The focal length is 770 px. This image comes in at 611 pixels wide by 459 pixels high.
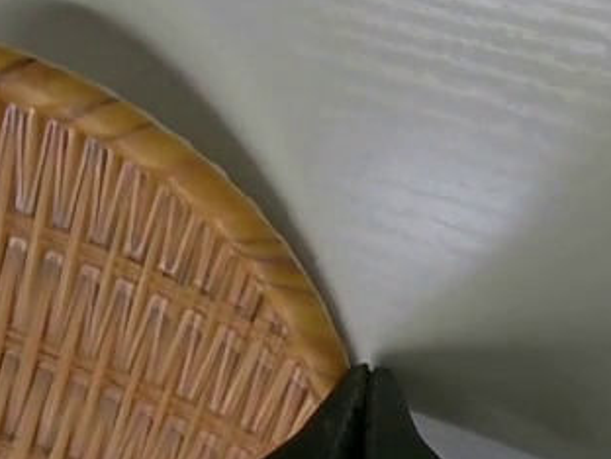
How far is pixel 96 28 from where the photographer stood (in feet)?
0.508

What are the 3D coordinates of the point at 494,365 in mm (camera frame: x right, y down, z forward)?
(32, 23, 128)

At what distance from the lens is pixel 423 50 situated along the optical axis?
11.4 centimetres

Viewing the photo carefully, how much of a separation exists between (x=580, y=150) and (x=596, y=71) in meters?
0.011

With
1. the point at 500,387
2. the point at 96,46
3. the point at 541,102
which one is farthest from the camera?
the point at 96,46

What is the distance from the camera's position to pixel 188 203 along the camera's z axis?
0.140 m

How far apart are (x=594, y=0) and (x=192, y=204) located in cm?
7.5

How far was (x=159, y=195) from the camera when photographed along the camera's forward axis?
5.68 inches

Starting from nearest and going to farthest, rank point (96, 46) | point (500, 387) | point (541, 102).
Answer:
1. point (541, 102)
2. point (500, 387)
3. point (96, 46)

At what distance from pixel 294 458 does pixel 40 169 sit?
8.1 cm

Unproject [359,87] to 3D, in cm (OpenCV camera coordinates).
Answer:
(0.9, -2.2, 12.4)

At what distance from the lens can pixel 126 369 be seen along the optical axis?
0.513ft

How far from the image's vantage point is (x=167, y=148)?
141 millimetres

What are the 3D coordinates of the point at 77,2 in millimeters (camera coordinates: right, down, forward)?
(-43, -43, 155)

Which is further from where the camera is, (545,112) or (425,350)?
(425,350)

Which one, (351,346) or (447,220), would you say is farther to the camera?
(351,346)

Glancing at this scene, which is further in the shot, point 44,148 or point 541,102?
point 44,148

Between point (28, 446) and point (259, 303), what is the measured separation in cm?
6.4

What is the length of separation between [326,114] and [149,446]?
3.08 inches

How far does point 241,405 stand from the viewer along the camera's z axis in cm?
15.0

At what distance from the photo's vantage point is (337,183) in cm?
13.4

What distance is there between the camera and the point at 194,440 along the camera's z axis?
6.14 inches
